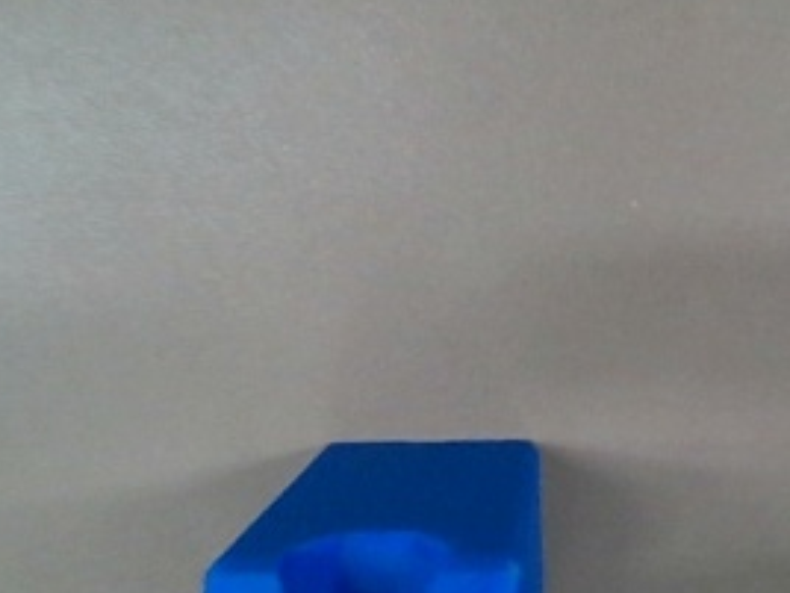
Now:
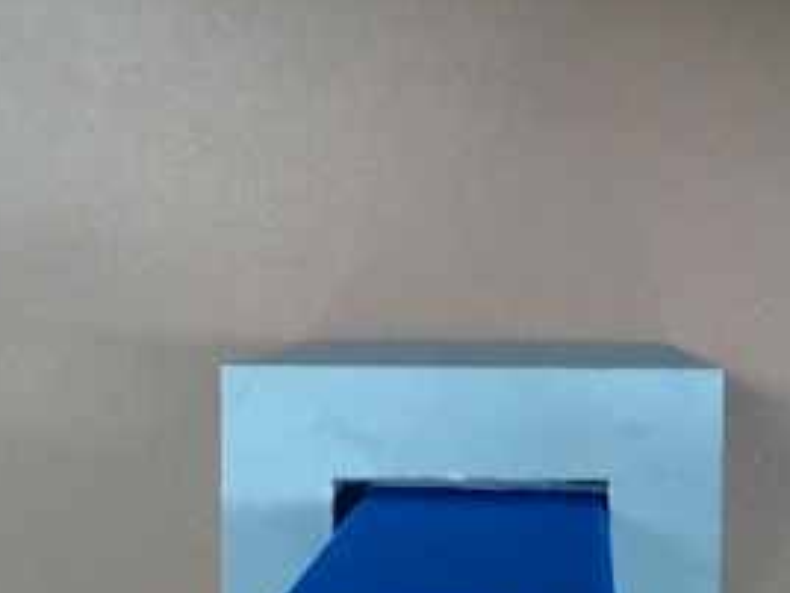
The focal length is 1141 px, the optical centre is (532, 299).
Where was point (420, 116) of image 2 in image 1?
out of view
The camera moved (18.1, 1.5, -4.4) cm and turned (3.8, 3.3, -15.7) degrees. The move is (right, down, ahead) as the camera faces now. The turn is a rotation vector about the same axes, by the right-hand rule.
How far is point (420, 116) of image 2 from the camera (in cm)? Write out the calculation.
In image 1: out of view, so can't triangulate
Estimated depth ≈ 28.1 cm
